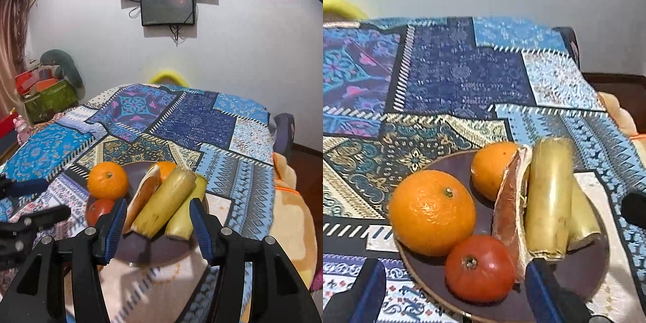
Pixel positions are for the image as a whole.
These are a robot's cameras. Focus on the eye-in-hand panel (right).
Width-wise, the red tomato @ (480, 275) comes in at 4.9 cm.
